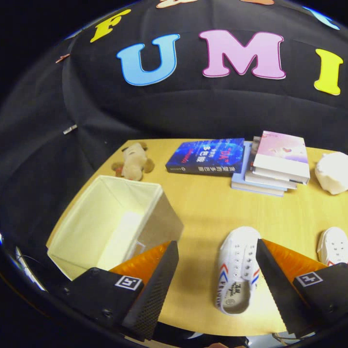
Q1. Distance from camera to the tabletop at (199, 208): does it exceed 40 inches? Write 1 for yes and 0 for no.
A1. 0

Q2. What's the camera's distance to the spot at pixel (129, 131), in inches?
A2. 37.9 inches

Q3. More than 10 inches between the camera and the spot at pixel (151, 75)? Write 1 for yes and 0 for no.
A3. 1

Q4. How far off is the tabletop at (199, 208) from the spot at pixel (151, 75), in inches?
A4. 27.6 inches

